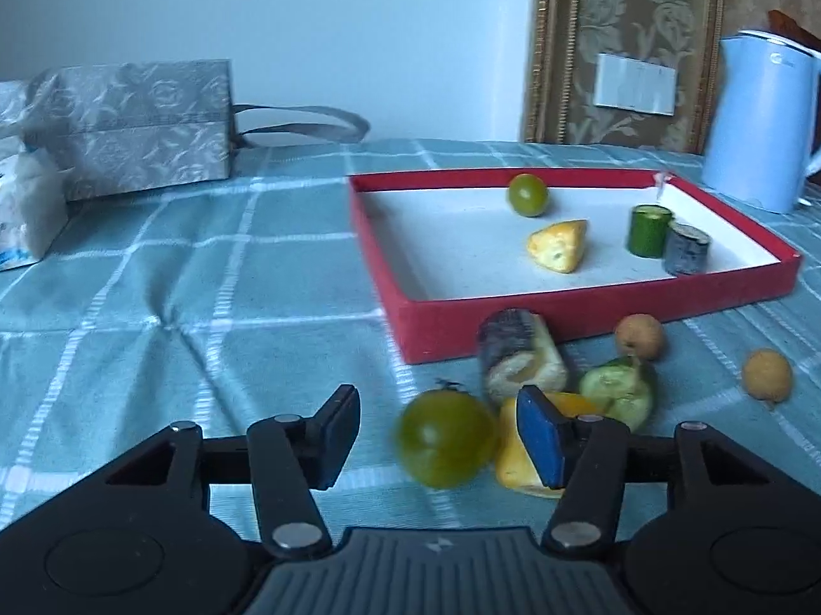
**Question:** How far into the scene is the blue kettle, counting from the camera?
**Answer:** About 0.491 metres.

**Question:** Exceeds 0.01 metres in width: the green tomato at 526,192? Write 1 for yes and 0 for no.
**Answer:** 1

